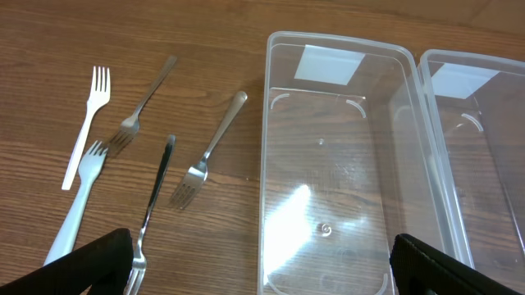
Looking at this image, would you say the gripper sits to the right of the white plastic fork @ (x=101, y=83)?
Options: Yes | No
Yes
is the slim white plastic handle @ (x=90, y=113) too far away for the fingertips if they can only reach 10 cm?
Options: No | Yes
Yes
